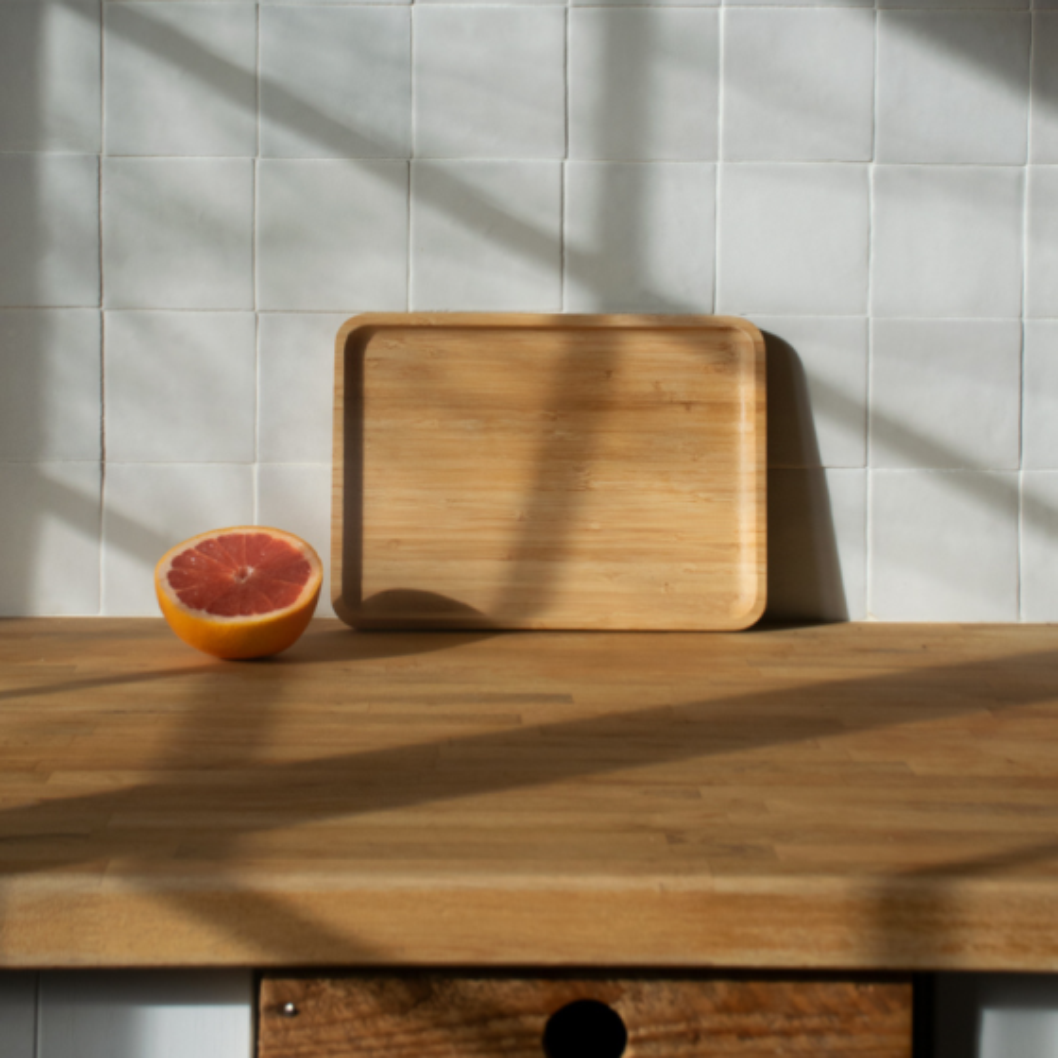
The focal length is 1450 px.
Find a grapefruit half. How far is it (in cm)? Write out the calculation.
Position in the image: (238, 590)
Edges: (159, 596), (322, 582)
Size in the image = sqrt((322 - 159)^2 + (596 - 582)^2) = 164 px
Physical size: about 9.9 cm
Distance from the camera = focal length * physical size / size in the image = 1450 * 9.9 / 164 = 87.5 cm
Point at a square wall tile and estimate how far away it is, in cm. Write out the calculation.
Position in the image: (947, 240)
Edges: (924, 314), (972, 167)
Size in the image = sqrt((972 - 924)^2 + (314 - 167)^2) = 155 px
Physical size: about 10.4 cm
Distance from the camera = focal length * physical size / size in the image = 1450 * 10.4 / 155 = 97.3 cm
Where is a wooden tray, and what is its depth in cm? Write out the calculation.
Position in the image: (548, 473)
Edges: (337, 469), (764, 477)
Size in the image = sqrt((764 - 337)^2 + (477 - 469)^2) = 427 px
Physical size: about 28.0 cm
Distance from the camera = focal length * physical size / size in the image = 1450 * 28.0 / 427 = 95.1 cm
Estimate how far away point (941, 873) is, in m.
0.625
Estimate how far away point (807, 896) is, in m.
0.618
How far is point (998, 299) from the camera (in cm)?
97.4
